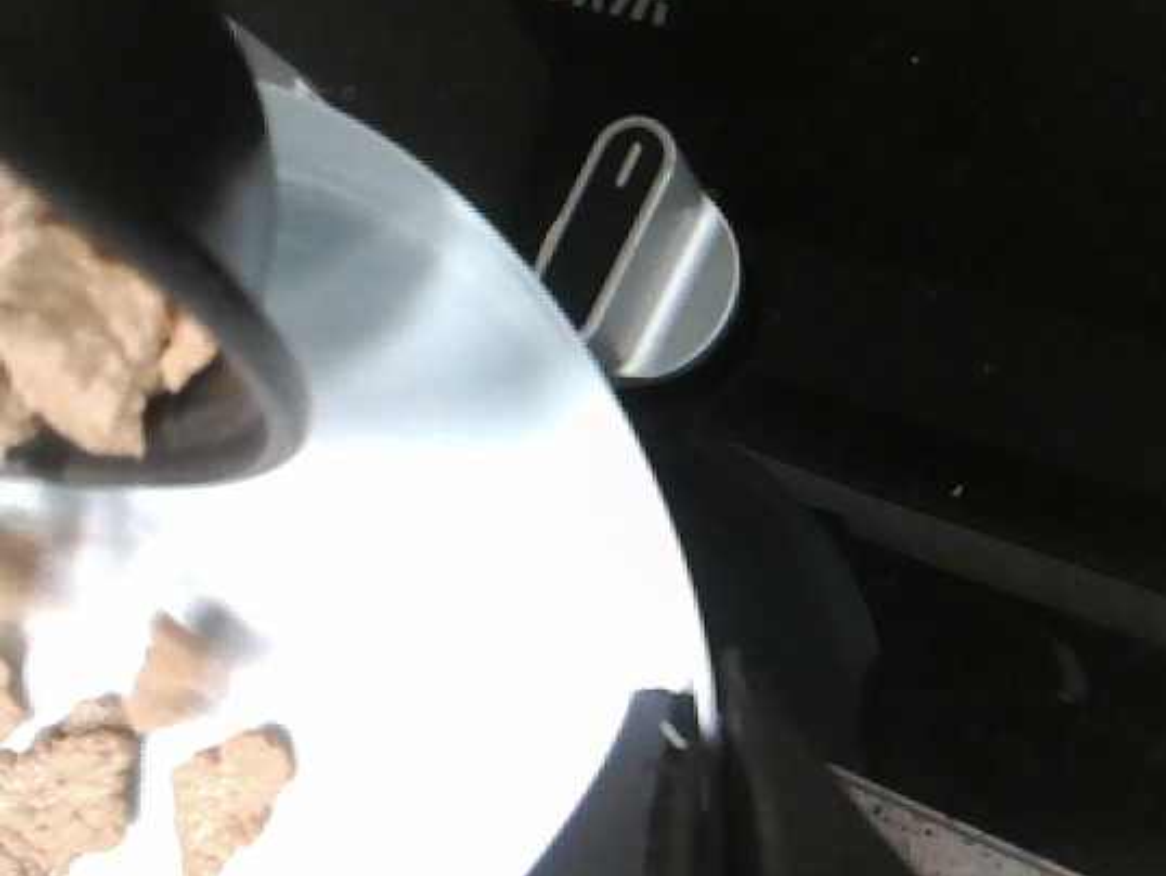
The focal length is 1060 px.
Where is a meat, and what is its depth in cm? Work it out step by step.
Position in the image: (228, 786)
Edges: (180, 842), (282, 735)
Apparent size = sqrt((282 - 180)**2 + (842 - 735)**2) = 148 px
Real size ~ 2.3 cm
Distance from the camera = focal length * real size / apparent size = 1060 * 2.3 / 148 = 16.5 cm
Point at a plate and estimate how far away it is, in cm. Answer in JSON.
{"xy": [445, 595], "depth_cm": 15.0}
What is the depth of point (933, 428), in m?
0.206
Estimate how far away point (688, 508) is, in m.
0.217
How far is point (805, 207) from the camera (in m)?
0.222
